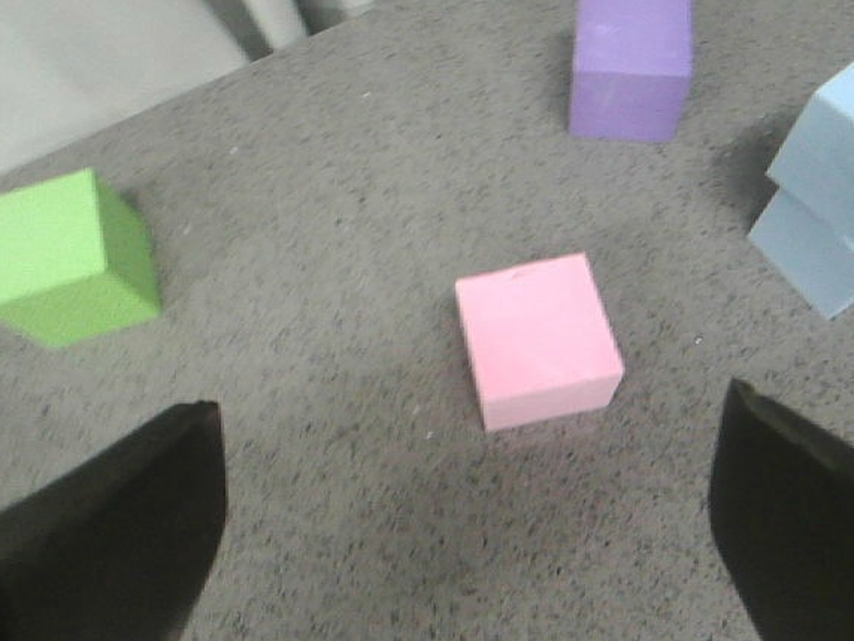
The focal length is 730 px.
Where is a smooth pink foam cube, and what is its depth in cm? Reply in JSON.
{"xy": [542, 347], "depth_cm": 31.8}
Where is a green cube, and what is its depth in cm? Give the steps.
Location: (70, 275)
Edges: (40, 182), (87, 337)
Size in pixels = sqrt((87 - 40)^2 + (337 - 182)^2) = 162 px
Real size ≈ 8.3 cm
Depth = focal length * real size / size in pixels = 730 * 8.3 / 162 = 37.4 cm
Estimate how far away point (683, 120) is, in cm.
43.4
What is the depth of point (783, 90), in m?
0.44
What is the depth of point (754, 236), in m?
0.39
